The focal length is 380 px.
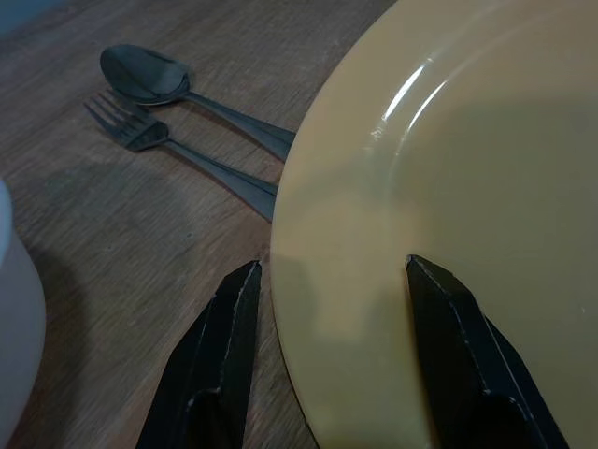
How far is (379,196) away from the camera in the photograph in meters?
0.12

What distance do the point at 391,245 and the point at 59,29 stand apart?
1.273ft

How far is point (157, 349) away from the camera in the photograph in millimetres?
119

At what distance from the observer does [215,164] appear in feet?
0.55

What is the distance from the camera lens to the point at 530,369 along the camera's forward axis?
8.7cm

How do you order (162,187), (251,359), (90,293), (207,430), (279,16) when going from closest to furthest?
(207,430) < (251,359) < (90,293) < (162,187) < (279,16)

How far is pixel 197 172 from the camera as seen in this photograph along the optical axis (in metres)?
0.17

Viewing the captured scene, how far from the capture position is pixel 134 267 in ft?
0.47

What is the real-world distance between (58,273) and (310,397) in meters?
0.12

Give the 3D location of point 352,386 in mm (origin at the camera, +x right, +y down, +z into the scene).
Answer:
(11, 38, 87)

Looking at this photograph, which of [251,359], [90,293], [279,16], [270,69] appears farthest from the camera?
[279,16]

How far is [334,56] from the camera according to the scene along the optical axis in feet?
0.67

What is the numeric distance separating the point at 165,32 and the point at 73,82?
0.07 m

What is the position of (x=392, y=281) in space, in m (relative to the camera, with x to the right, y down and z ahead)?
(0.025, 0.016, 0.105)

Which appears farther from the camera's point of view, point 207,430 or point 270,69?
point 270,69

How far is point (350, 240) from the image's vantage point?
0.361 feet

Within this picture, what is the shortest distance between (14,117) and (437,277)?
0.934 ft

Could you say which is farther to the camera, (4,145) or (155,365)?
(4,145)

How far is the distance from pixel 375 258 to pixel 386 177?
0.03 meters

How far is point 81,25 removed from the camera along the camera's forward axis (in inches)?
13.24

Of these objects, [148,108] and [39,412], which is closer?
[39,412]

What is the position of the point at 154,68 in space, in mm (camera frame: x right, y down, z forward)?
(-84, -87, 214)

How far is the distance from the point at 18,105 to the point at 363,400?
0.30 metres
